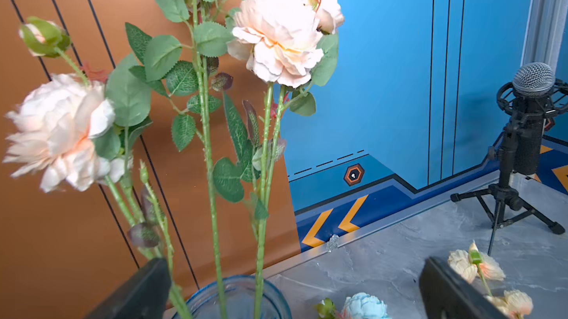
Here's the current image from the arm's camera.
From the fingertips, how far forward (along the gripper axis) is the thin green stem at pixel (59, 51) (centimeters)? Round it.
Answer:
The thin green stem at pixel (59, 51): 16 centimeters.
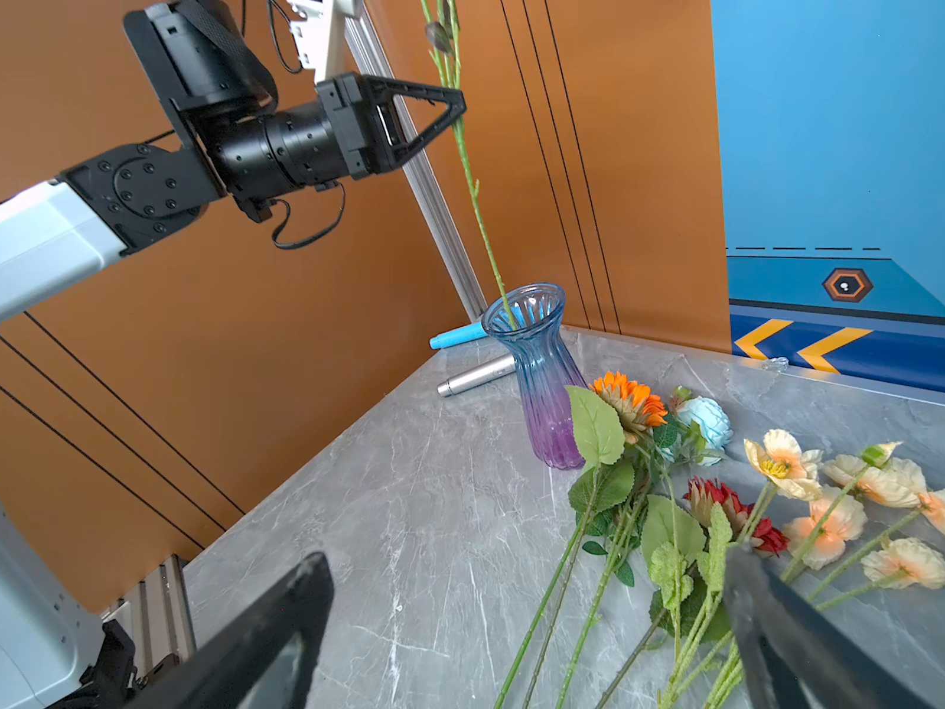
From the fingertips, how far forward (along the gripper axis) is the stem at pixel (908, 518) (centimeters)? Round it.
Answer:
The stem at pixel (908, 518): 20 centimeters.
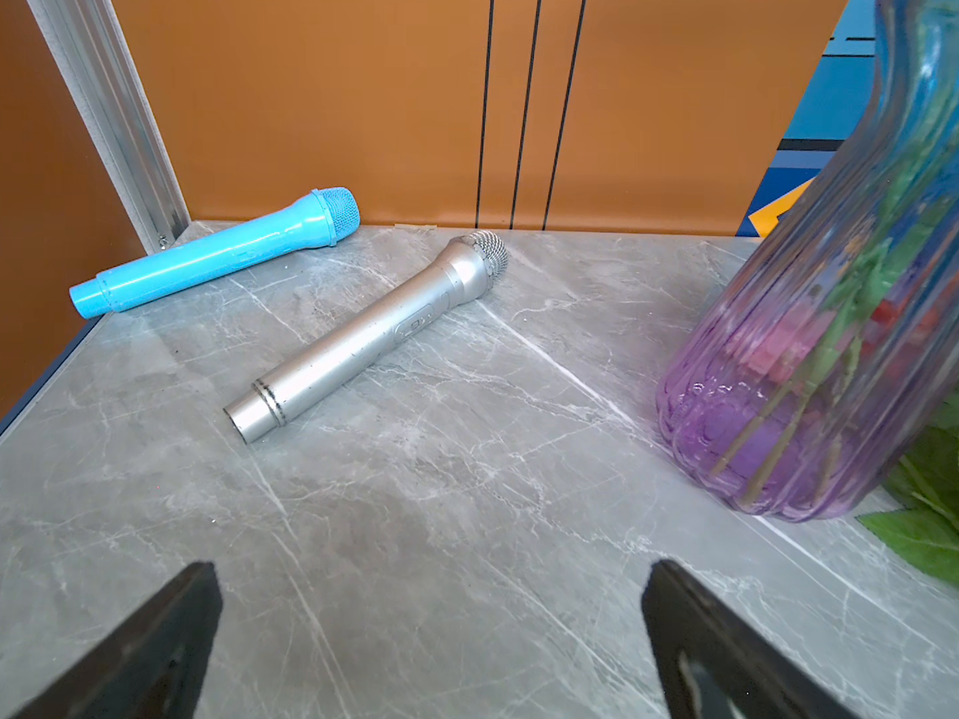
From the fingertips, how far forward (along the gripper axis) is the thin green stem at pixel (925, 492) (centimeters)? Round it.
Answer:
The thin green stem at pixel (925, 492): 11 centimeters.
